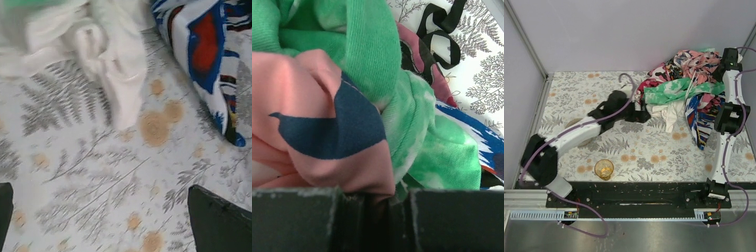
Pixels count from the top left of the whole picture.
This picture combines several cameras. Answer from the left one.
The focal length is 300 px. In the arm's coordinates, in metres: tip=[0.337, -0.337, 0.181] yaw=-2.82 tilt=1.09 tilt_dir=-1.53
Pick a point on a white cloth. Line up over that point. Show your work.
White cloth: pixel (85, 42)
Where the gripper would land: (20, 194)
Gap right in the image ≈ 0.047 m
Gap up in the image ≈ 0.152 m
Image right, in the arm's axes = (cos(yaw), sin(yaw)) = (cos(-2.82), sin(-2.82)) = (-0.949, -0.316)
Image up, in the arm's axes = (-sin(yaw), cos(yaw)) = (0.316, -0.949)
Move = gap right × image right + gap up × image up = 0.047 × (-0.949, -0.316) + 0.152 × (0.316, -0.949) = (0.003, -0.159) m
Target = tip + move = (0.337, -0.337) + (0.003, -0.159) = (0.340, -0.496) m
Length of the move = √(0.003² + (-0.159)²) = 0.159 m
Already lined up (within 0.02 m)? 0.159 ≥ 0.02, so no
